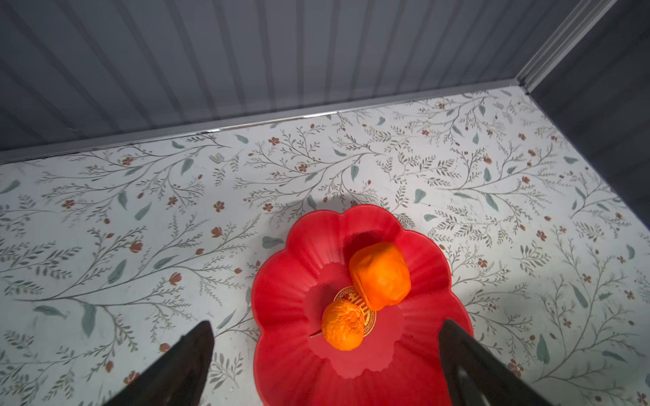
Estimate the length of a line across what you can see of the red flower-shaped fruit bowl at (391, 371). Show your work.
Actual size ≈ 24.6 cm
Edge pixels: (251, 305), (462, 304)
Apparent size = sqrt((462 - 251)^2 + (305 - 304)^2) = 211 px
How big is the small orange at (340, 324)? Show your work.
Actual size ≈ 4.7 cm
Edge pixels: (321, 324), (364, 324)
Apparent size = 364 - 321 = 43 px
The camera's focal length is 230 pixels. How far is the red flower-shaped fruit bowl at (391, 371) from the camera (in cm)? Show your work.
Depth = focal length * actual size / apparent size = 230 * 24.6 / 211 = 26.8 cm
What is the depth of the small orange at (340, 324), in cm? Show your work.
Depth = focal length * actual size / apparent size = 230 * 4.7 / 43 = 25.1 cm
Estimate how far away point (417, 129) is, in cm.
46.1
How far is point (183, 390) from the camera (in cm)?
7.9
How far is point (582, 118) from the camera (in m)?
0.52
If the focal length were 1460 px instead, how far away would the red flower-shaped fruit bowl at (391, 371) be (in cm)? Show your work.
Depth = focal length * actual size / apparent size = 1460 * 24.6 / 211 = 170.2 cm
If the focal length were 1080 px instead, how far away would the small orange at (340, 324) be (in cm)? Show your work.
Depth = focal length * actual size / apparent size = 1080 * 4.7 / 43 = 118.0 cm
